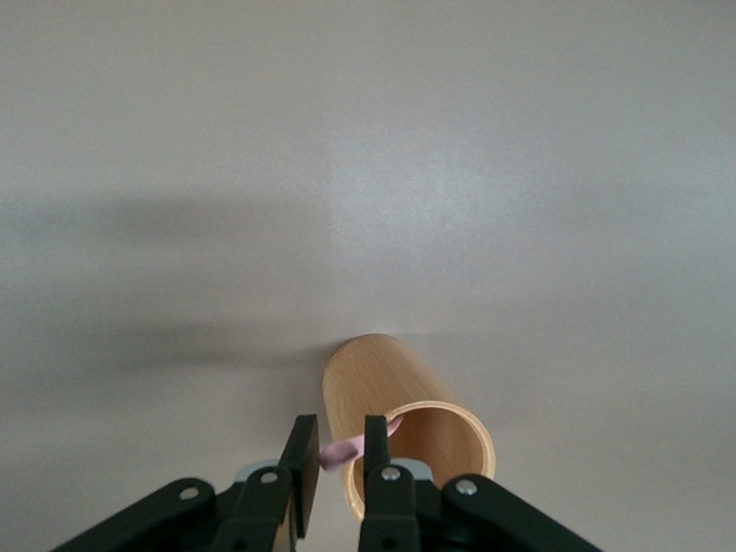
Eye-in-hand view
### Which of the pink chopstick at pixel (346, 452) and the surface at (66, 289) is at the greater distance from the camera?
the surface at (66, 289)

